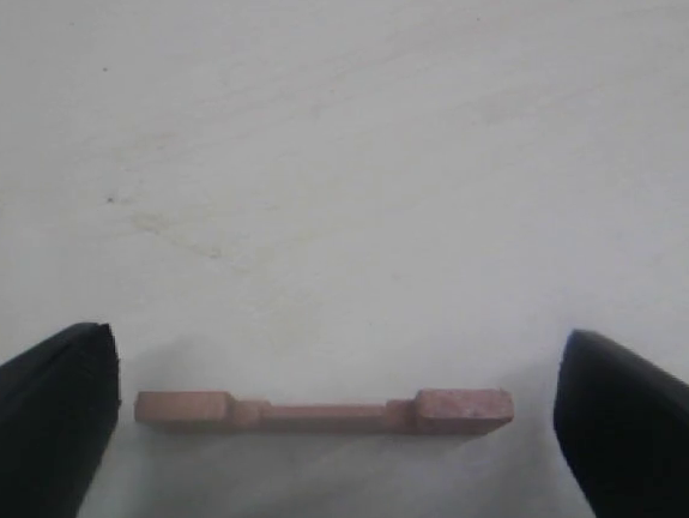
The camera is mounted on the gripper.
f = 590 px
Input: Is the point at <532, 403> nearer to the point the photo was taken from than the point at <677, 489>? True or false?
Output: false
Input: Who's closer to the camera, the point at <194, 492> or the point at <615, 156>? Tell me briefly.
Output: The nearer one is the point at <194, 492>.
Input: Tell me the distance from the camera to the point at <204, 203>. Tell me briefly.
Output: It's about 16.8cm away.
